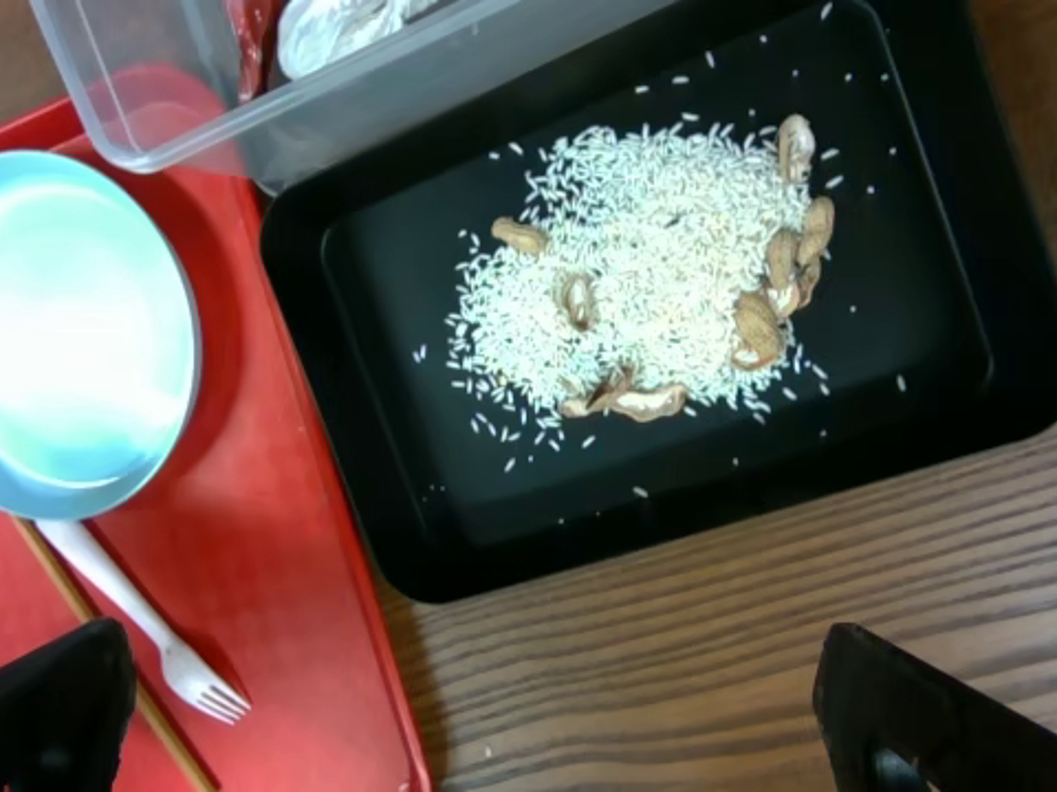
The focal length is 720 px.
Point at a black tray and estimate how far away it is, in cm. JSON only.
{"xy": [956, 328], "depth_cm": 27.6}
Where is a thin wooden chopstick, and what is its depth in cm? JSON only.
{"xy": [75, 601], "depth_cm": 38.7}
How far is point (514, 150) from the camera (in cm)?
30.6
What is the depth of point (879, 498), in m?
0.292
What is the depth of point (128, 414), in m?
0.364
